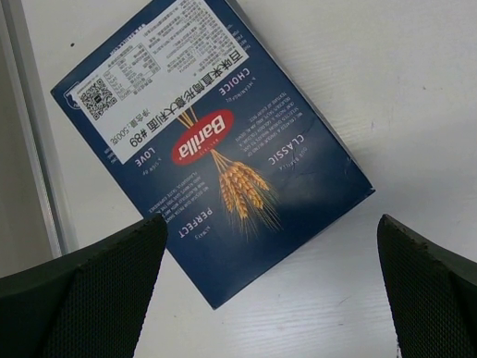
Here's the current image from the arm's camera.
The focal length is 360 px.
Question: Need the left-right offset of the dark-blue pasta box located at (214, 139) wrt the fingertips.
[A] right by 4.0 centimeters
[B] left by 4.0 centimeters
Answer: B

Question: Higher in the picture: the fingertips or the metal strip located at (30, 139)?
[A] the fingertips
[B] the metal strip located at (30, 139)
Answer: B

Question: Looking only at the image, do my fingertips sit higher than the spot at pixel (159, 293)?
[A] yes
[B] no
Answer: A

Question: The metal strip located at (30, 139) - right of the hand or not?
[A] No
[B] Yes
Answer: A

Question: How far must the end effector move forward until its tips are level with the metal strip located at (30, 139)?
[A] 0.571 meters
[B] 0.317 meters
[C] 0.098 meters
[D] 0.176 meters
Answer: D

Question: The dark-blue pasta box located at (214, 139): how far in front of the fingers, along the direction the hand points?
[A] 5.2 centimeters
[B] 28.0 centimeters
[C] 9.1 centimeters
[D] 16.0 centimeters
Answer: C

